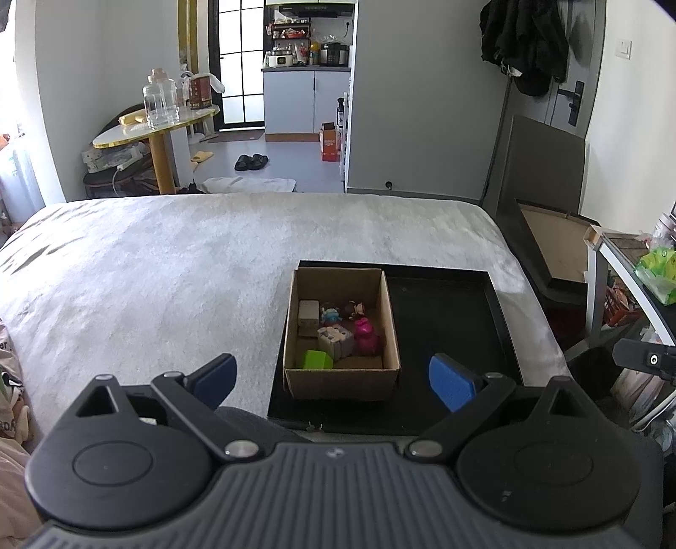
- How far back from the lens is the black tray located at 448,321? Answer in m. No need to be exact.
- That's 0.53 metres.
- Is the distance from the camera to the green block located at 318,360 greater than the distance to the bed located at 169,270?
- No.
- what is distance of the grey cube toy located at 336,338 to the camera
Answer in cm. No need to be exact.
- 44 centimetres, roughly.
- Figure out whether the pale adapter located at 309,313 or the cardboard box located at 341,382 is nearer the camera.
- The cardboard box sits closer.
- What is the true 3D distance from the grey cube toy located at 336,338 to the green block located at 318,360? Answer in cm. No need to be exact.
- Looks like 5 centimetres.
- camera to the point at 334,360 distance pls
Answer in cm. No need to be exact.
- Roughly 44 centimetres from the viewpoint.
